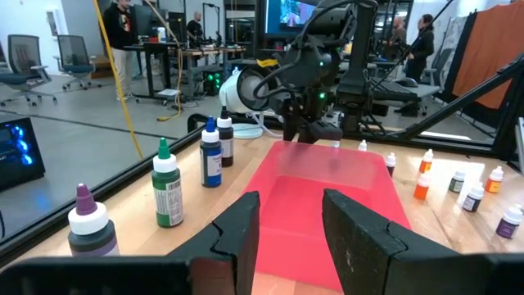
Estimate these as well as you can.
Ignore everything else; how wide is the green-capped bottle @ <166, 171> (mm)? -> 32 mm
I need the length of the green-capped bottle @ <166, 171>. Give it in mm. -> 117 mm
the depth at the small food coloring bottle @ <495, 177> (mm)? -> 465 mm
